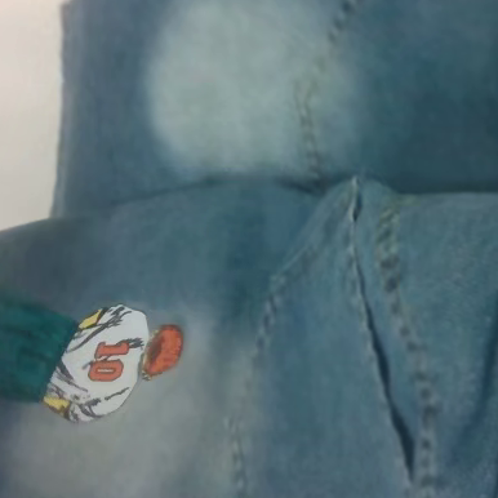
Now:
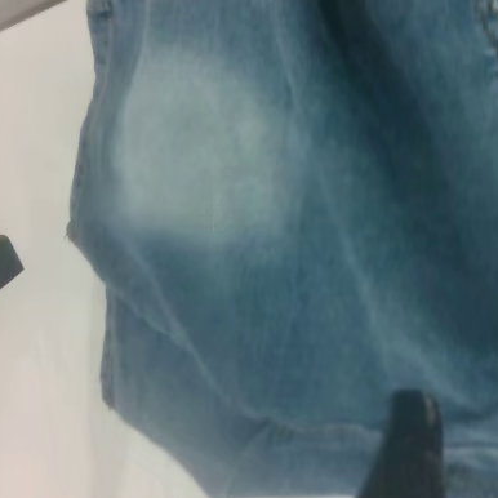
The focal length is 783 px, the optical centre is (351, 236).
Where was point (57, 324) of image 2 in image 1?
[8, 194]
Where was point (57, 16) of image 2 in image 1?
out of view
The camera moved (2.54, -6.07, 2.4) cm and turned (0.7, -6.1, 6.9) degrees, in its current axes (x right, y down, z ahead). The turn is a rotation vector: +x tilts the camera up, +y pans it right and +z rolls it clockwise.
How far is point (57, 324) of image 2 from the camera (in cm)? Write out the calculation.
Same point in image 1: (8, 194)
Lens distortion: small
Corrected for the turn = (8, 194) rotated by (-0.7, 6.1, -6.9) degrees = (101, 240)
Disparity in y = 240 - 324 = -84 px
Pixels from centre = 240 - 236 = 4 px
Depth = (focal length · move down - pixels from centre · move ahead) / disparity = (783 · (-6.07) - 4 · 2.4) / (-84) = (-4752.81 - 9.6) / (-84) = -4762.41 / (-84) = 56.7 cm
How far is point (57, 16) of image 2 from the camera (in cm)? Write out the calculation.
Same point in image 1: out of view, so can't triangulate
Estimated depth ≈ 56.7 cm
